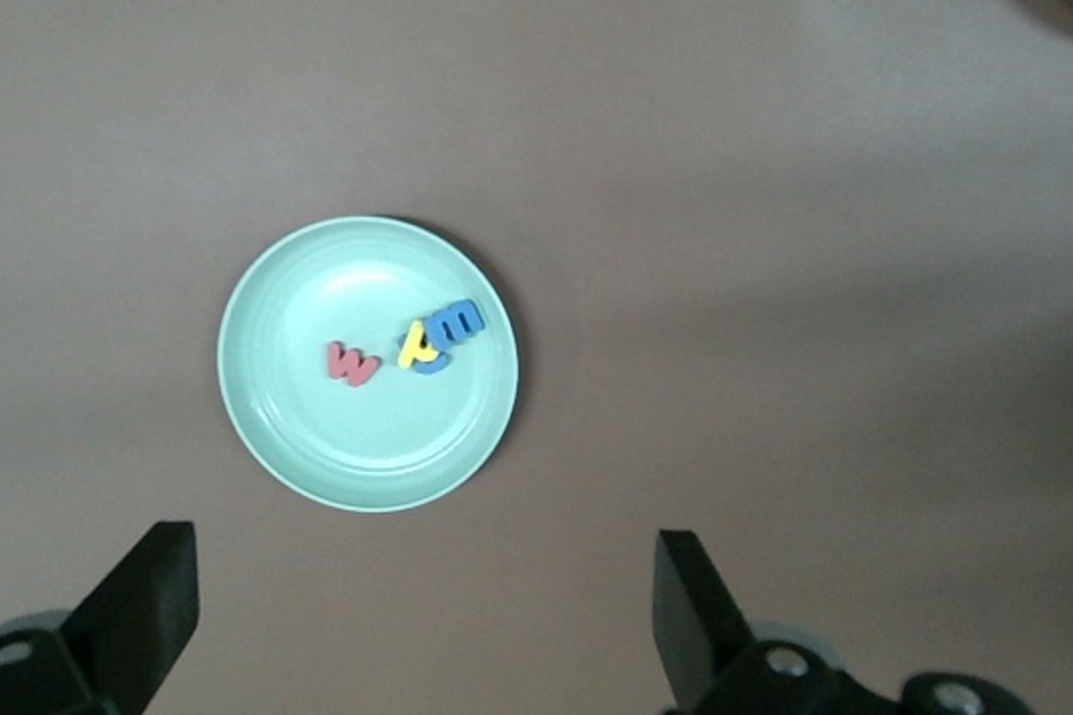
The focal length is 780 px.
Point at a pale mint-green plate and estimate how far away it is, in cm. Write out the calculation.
Location: (382, 444)
Edge pixels: (261, 257), (475, 471)
Size in pixels = sqrt((475 - 261)^2 + (471 - 257)^2) = 303 px
Actual size: about 20.0 cm
Distance from the camera = focal length * actual size / size in pixels = 780 * 20.0 / 303 = 51.5 cm
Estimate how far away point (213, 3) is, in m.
0.52
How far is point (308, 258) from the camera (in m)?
0.52
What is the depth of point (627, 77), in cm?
50.0
